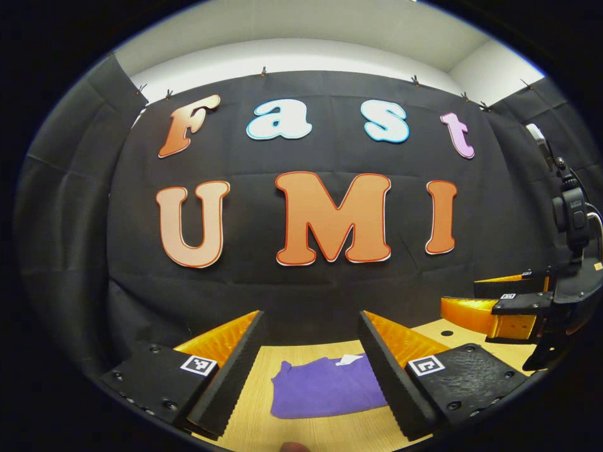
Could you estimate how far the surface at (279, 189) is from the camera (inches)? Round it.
24 inches
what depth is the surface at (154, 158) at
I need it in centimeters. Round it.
61 centimeters
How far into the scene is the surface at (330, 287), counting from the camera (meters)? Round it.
0.61 meters
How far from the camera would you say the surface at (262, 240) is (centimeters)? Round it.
60 centimeters
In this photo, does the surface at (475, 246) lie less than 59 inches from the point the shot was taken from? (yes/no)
yes
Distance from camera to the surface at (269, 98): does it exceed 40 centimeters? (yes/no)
yes
